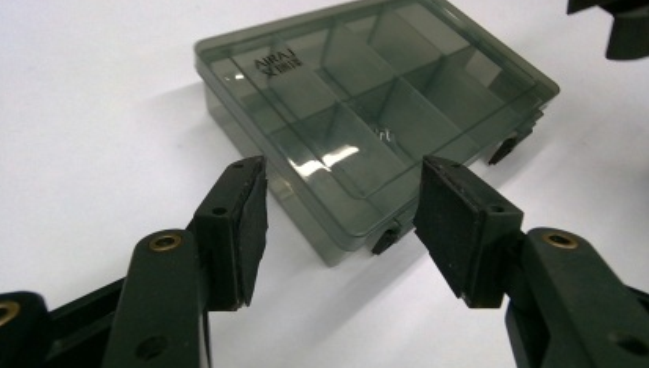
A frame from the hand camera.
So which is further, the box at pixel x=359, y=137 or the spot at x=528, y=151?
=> the spot at x=528, y=151
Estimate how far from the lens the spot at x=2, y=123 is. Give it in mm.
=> about 180 mm
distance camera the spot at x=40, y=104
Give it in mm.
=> about 191 mm
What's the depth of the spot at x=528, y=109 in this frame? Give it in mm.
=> about 215 mm
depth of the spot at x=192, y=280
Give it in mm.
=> about 62 mm
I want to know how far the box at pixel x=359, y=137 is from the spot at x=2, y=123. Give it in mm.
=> about 190 mm
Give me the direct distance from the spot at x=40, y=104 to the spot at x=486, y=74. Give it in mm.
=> about 296 mm
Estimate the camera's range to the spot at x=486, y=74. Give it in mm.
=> about 260 mm
